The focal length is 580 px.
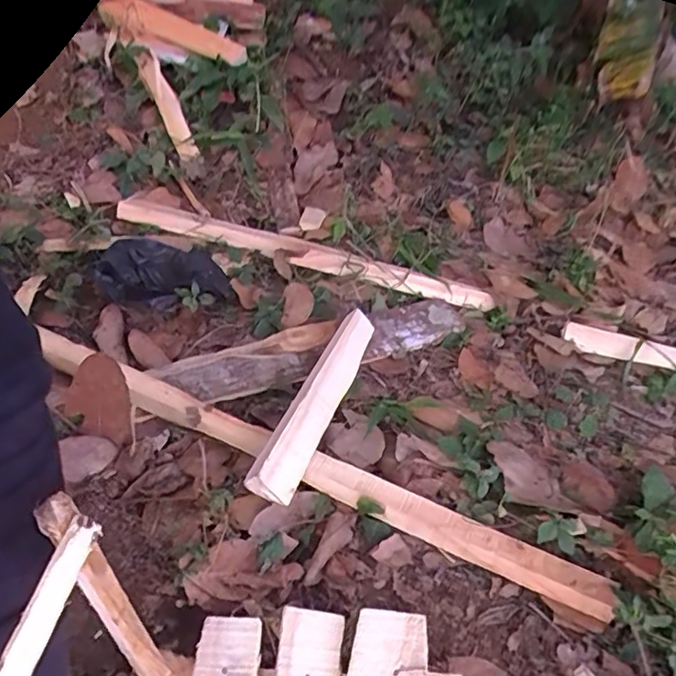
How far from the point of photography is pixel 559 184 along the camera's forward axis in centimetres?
121.2

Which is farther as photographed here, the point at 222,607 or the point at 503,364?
the point at 503,364

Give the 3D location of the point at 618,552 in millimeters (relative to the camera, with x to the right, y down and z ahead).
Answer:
(293, 224, 601)

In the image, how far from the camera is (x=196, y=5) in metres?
1.254

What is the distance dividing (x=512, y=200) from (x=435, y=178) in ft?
0.567

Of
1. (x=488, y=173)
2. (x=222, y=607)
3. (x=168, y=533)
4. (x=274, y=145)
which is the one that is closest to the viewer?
(x=222, y=607)

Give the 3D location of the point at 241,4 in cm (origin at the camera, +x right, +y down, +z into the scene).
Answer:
(-21.7, -75.3, 129.8)

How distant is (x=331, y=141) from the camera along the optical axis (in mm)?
1186

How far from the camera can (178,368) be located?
0.768m

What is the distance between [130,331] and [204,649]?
17.74 inches

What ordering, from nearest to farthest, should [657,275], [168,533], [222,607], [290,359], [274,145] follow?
[222,607] < [168,533] < [290,359] < [657,275] < [274,145]

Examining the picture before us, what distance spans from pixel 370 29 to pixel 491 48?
0.915 feet

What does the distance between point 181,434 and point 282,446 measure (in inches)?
5.45

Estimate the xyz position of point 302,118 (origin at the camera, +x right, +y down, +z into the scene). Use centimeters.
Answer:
(-7.3, -45.8, 120.0)

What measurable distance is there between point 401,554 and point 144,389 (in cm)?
35.5

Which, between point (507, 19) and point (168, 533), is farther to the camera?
point (507, 19)

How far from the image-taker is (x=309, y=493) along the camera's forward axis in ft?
2.123

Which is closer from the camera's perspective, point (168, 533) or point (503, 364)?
point (168, 533)

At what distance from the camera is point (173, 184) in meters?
1.041

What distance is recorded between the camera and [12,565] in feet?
1.105

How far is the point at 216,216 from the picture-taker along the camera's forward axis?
40.12 inches

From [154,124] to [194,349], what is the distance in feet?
1.746

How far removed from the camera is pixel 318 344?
2.723 feet
